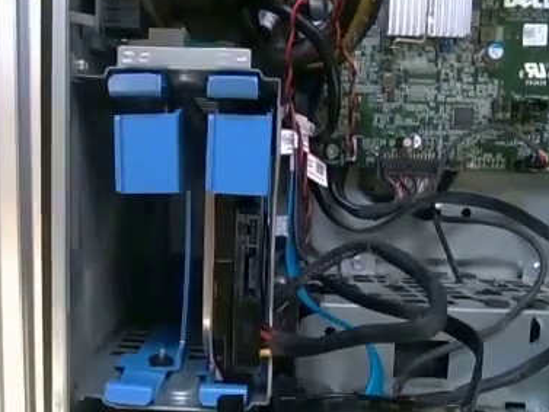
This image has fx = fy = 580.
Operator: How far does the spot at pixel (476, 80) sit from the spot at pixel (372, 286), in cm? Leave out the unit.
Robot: 13.0
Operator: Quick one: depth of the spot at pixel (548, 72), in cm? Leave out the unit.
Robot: 33.6
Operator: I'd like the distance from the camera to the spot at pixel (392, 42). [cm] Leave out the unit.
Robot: 33.0
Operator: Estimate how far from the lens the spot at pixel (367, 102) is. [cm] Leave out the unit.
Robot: 33.1
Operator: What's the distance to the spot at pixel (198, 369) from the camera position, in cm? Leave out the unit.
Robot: 22.1
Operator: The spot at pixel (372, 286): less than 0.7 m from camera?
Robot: yes
